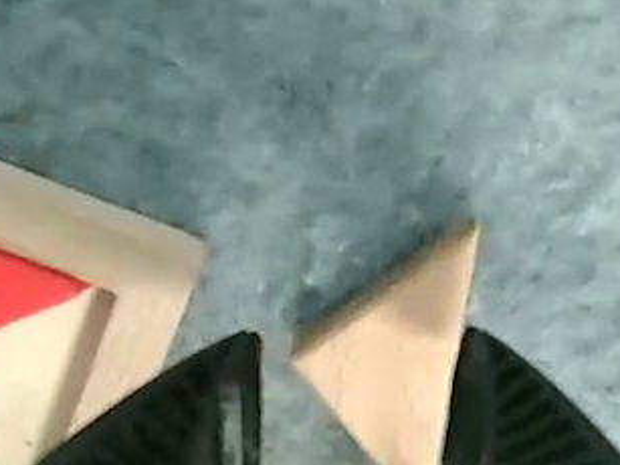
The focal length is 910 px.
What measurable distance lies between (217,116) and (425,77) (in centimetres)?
3.1

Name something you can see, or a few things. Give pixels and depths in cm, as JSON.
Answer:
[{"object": "wooden triangle", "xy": [392, 358], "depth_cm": 13.6}]

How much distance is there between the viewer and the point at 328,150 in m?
0.13

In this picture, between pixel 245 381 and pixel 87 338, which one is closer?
pixel 245 381

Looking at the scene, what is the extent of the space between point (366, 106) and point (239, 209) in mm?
25

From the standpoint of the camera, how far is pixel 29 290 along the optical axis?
13.3cm

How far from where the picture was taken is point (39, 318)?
0.14m

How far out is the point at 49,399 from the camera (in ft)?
0.48

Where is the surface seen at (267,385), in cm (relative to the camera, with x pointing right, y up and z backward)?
(-0.7, -2.4, -14.6)

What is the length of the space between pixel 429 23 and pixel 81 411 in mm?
78

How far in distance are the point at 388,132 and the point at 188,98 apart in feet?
0.10

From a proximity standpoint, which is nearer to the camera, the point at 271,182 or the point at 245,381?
the point at 245,381

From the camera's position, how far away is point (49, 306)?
0.438 feet

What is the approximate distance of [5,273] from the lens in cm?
13.2

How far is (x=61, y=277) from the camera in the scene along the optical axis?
0.433ft

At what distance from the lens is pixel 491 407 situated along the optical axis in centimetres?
10.7

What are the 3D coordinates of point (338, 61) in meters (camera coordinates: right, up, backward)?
(0.004, 0.024, -0.129)
